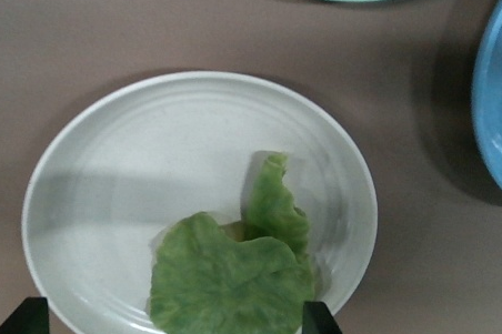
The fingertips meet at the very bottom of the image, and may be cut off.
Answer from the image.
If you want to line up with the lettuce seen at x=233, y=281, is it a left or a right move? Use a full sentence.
To grasp the lettuce seen at x=233, y=281, the jaws have to slide right.
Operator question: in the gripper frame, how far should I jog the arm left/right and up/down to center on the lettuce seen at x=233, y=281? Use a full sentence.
The in-plane displacement from the gripper axis to the lettuce seen at x=233, y=281 amounts to 1.1 inches right and 0.8 inches down.
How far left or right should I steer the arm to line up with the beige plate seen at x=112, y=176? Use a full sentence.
The left/right displacement of the beige plate seen at x=112, y=176 relative to the tool tip is 1.6 inches left.
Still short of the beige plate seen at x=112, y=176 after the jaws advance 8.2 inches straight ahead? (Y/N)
N.
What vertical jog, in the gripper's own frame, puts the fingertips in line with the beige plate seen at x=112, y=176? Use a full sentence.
Relative to where the jaws point in the wrist view, the beige plate seen at x=112, y=176 is 1.8 inches up.
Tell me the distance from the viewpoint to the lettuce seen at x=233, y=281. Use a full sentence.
Measured from the camera, the lettuce seen at x=233, y=281 is 10.3 inches away.
